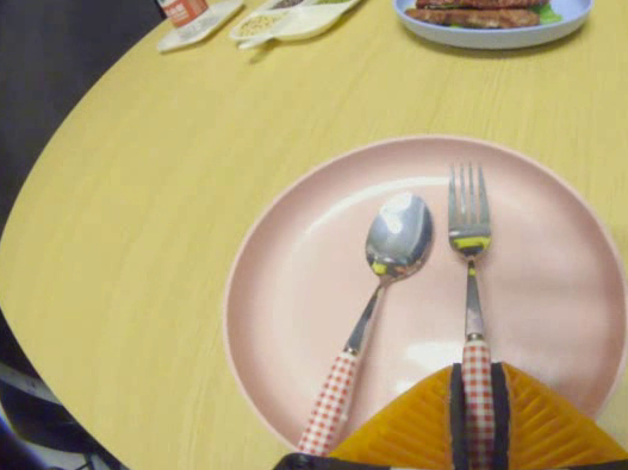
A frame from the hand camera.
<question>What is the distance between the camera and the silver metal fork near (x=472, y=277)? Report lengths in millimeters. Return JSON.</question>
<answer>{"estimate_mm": 171}</answer>
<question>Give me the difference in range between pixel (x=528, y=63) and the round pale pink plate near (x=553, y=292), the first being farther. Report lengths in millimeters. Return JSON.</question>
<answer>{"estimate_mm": 98}</answer>
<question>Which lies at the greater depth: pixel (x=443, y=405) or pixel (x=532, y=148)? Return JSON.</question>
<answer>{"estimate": "pixel (x=532, y=148)"}</answer>
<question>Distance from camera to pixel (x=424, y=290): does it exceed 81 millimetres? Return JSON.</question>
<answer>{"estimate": true}</answer>
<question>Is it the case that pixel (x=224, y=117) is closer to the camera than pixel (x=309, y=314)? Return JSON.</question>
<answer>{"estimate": false}</answer>
